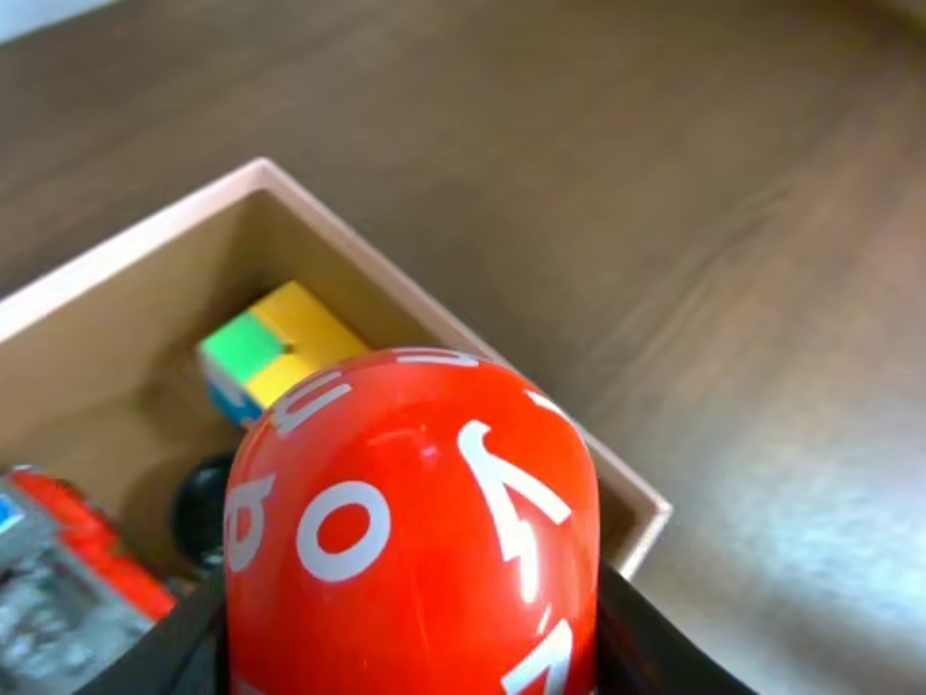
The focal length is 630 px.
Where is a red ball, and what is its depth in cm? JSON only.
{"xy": [413, 524], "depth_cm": 6.7}
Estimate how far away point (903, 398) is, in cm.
36.2
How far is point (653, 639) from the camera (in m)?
0.063
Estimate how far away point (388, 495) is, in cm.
6.8
